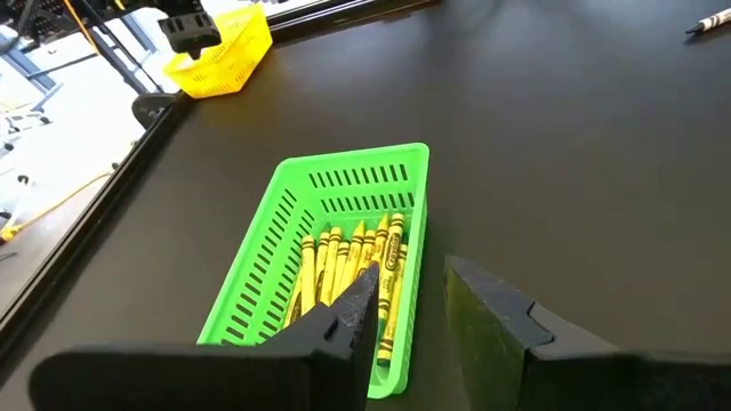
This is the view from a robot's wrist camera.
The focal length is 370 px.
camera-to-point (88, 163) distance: 2.713 m
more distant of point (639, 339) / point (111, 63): point (111, 63)
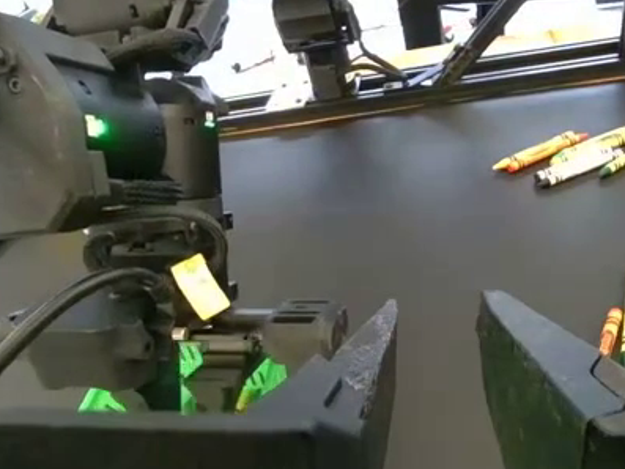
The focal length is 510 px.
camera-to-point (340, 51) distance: 0.607 m
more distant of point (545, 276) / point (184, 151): point (545, 276)
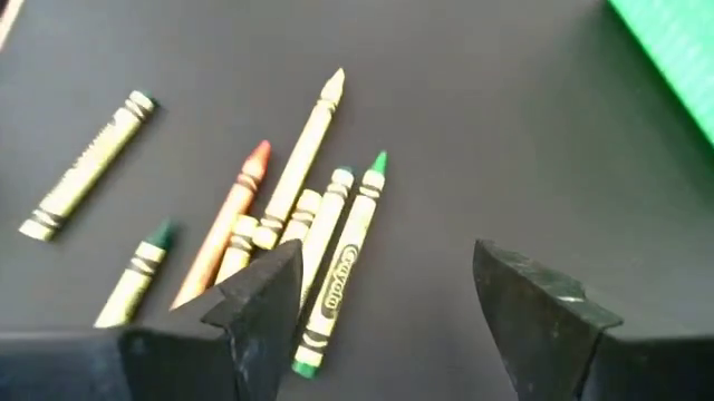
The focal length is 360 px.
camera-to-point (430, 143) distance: 0.163 m
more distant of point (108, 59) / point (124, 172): point (108, 59)
